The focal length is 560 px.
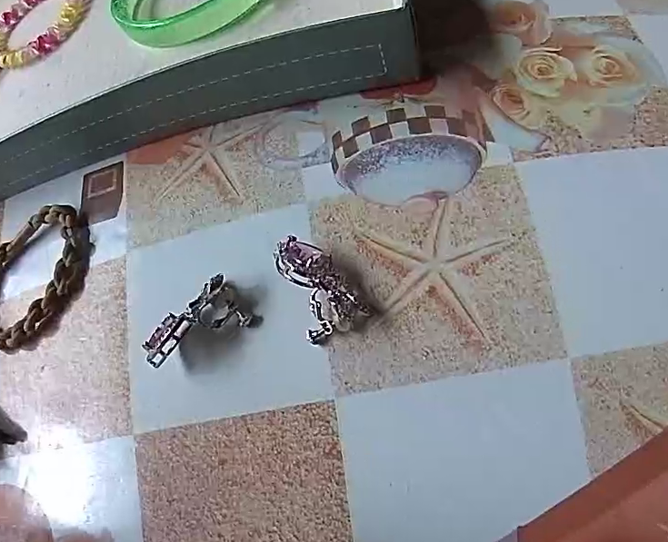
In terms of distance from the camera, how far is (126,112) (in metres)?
0.183

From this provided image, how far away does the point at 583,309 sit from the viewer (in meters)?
0.146

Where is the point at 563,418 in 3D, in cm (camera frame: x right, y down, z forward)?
(6.1, 3.7, 13.6)

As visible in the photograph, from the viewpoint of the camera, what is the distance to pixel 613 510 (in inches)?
4.88

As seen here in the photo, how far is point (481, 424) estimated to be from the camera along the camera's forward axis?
0.141 m

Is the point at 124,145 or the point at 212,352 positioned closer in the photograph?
the point at 212,352

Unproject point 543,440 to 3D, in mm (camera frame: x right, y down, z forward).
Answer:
(56, 43, 136)

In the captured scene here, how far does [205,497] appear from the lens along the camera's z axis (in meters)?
0.150

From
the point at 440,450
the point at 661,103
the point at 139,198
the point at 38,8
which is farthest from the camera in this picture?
the point at 38,8

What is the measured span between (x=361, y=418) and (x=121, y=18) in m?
0.194

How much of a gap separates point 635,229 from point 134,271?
16.2 cm

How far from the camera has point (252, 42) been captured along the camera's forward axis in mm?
162

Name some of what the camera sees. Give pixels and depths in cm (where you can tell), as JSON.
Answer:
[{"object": "grey-green tray", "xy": [125, 112], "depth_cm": 18.2}, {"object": "pink-yellow bead bracelet", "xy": [44, 21]}, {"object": "braided tan bracelet", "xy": [34, 280]}]

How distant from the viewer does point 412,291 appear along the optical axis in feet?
0.522

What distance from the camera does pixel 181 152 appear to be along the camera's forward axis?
0.199 metres

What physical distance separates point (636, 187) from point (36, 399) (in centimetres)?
21.3

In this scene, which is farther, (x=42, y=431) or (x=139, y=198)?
(x=139, y=198)
